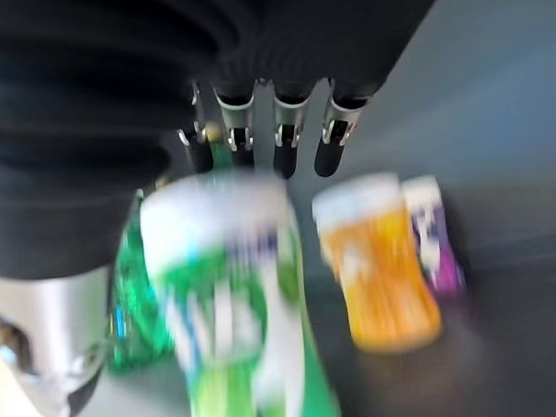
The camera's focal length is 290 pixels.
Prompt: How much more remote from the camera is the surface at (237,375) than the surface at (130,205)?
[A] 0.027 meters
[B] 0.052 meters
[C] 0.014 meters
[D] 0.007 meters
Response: [A] 0.027 meters

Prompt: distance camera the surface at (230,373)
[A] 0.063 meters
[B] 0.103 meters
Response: [B] 0.103 meters

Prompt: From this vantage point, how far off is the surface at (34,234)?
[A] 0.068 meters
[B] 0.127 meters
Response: [A] 0.068 meters

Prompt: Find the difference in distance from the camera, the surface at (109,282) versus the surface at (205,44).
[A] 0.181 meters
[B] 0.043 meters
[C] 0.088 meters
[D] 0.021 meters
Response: [B] 0.043 meters

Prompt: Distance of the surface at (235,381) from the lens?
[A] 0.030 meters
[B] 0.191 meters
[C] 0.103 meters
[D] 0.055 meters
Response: [C] 0.103 meters

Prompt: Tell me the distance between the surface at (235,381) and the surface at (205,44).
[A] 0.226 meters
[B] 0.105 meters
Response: [B] 0.105 meters

